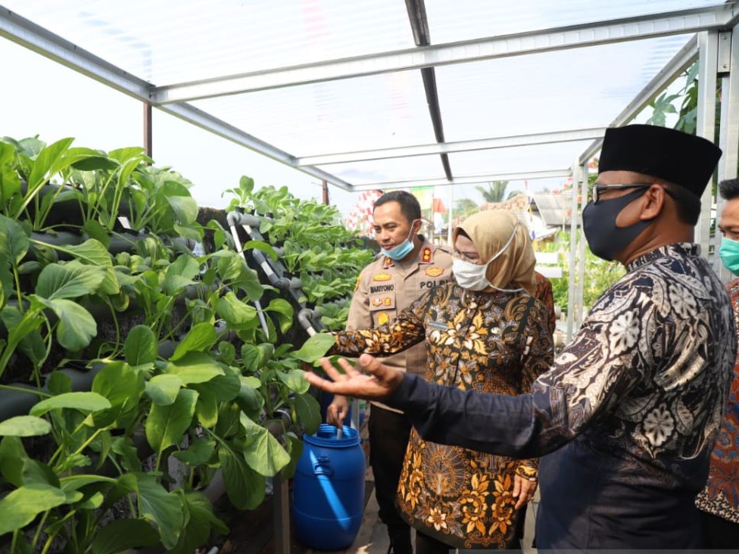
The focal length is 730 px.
[request] I need to know: is the black songkok cap nearer the camera than the steel support beam near (450, 51) is?
[reply] Yes
[request] Are the camera and the blue plastic drum more than 20 feet apart?
[reply] No
[request] Of the two, the point at (466, 356) and the point at (606, 14), which is closest to the camera?
[reply] point at (466, 356)
[request] What's the 3D distance the steel support beam near (450, 51) to the blue plastic drum near (329, 490), in feet?
[reply] 6.3
[request] Can you measure the black songkok cap near (660, 154) to the point at (606, 14), in feet?
[reply] 5.0
[request] Estimate the distance from the camera to the point at (406, 207). I need it in feet.
[reply] 10.2
[request] Report the point-to-point distance between the point at (466, 356) and the point at (308, 471). I need it in feet.
[reply] 3.9
[request] I want to know how far the point at (308, 471) is from the camera. I need it in feet.
[reply] 10.2
